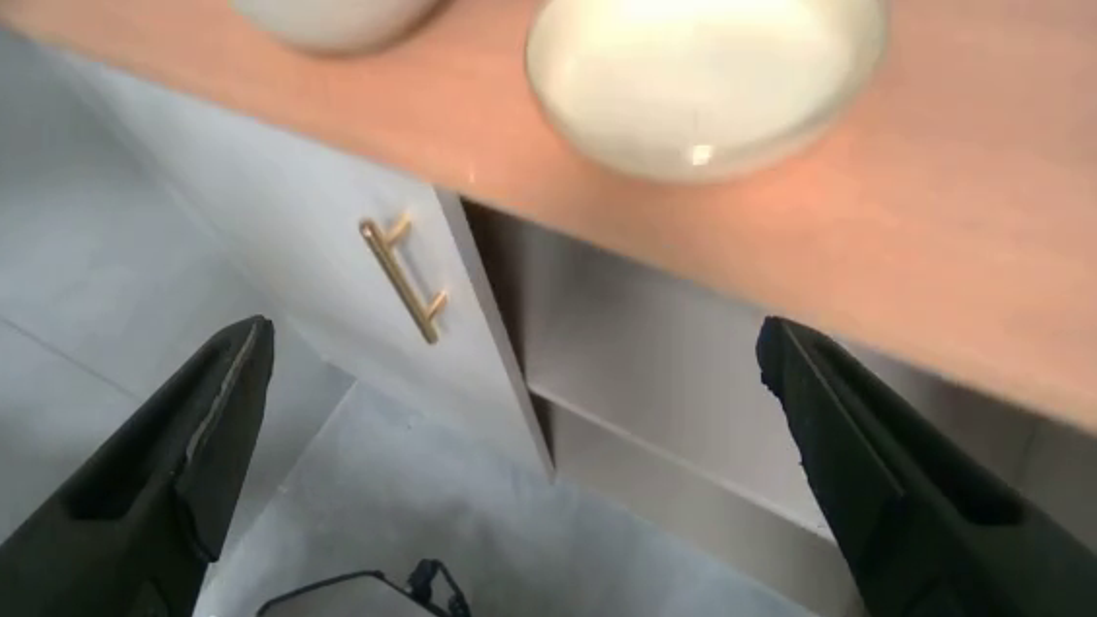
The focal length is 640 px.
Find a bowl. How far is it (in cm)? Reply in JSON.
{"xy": [651, 66], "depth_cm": 27.5}
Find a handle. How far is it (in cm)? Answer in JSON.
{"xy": [383, 241], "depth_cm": 39.1}
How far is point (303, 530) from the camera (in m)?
1.028
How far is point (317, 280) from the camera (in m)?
0.620
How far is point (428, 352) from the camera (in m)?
0.619
